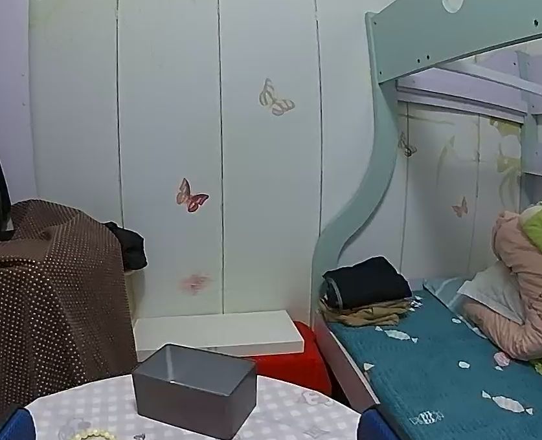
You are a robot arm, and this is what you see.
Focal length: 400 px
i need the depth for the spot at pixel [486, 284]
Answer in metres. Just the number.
1.4
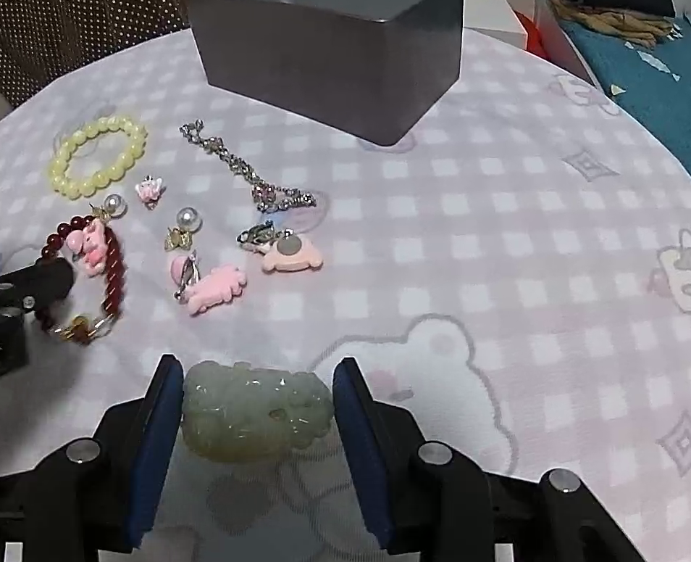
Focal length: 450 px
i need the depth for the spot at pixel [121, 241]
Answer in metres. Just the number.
0.2
